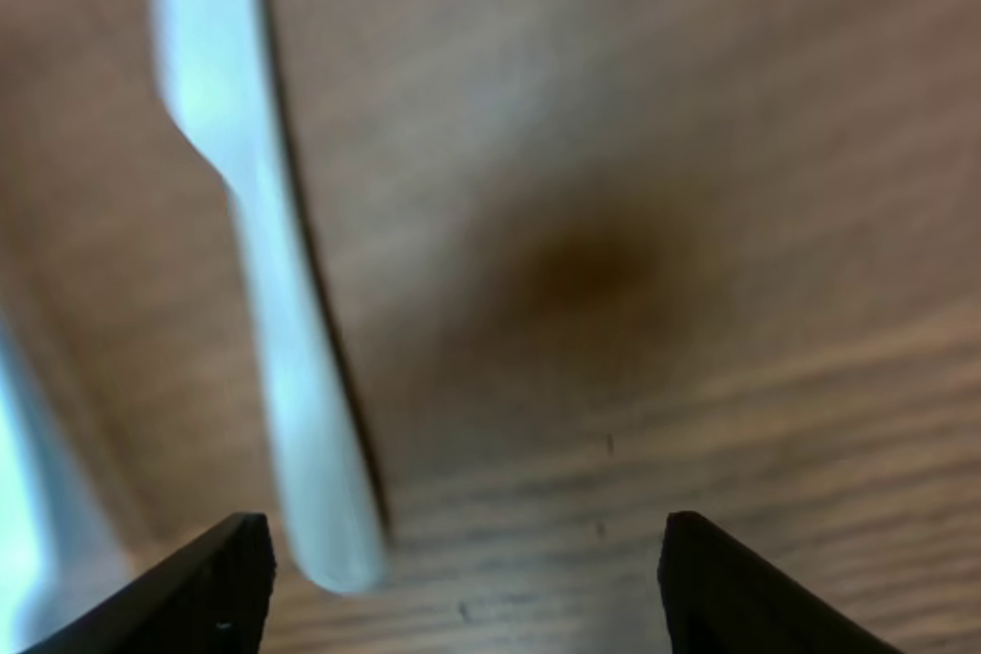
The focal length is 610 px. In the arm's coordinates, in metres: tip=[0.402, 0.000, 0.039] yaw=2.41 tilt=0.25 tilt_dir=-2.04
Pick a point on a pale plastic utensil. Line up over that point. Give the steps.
Pale plastic utensil: pixel (209, 8)
Where the gripper would land: (471, 432)
Gap right in the picture: about -0.056 m
Gap up in the picture: about 0.091 m
Picture right, in the arm's axes = (cos(yaw), sin(yaw)) = (cos(2.41), sin(2.41)) = (-0.744, 0.668)
Picture up, in the arm's axes = (-sin(yaw), cos(yaw)) = (-0.668, -0.744)
Move = gap right * picture right + gap up * picture up = -0.056 * (-0.744, 0.668) + 0.091 * (-0.668, -0.744) = (-0.019, -0.105) m
Target = tip + move = (0.402, 0.000) + (-0.019, -0.105) = (0.383, -0.105) m
Distance to move = sqrt((-0.019)^2 + (-0.105)^2) = 0.107 m
Lined up before moving (within 0.02 m)? 0.107 >= 0.02, so no
